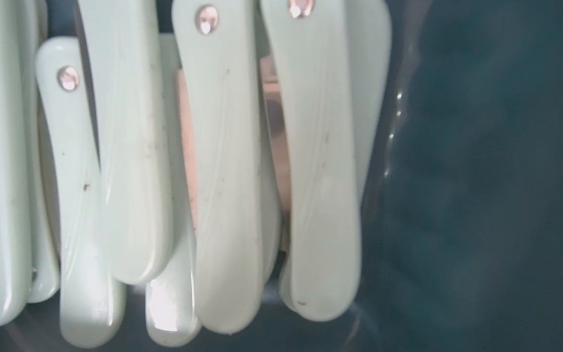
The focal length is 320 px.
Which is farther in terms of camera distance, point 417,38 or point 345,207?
point 417,38

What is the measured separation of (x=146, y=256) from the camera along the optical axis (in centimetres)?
9.1

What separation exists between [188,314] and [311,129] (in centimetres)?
7.5

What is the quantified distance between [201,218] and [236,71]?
41 millimetres

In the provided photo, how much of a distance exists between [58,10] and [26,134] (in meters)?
0.043

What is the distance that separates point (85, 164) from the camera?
0.102 meters

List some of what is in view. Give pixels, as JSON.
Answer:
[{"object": "blue box", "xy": [531, 158]}]

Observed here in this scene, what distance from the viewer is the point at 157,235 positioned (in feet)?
0.299

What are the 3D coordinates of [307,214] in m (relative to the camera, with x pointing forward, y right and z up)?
(0.095, 0.007, -0.011)

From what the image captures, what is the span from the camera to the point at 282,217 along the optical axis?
10.5 cm

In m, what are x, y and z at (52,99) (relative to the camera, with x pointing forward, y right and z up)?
(0.101, -0.078, 0.024)

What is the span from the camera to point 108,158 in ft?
0.305

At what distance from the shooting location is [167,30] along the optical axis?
112 millimetres

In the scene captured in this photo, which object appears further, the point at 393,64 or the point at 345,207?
the point at 393,64

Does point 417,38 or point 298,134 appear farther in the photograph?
point 417,38

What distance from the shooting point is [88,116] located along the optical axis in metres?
0.102

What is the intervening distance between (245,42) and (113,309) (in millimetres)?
98

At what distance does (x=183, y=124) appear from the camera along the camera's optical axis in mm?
100
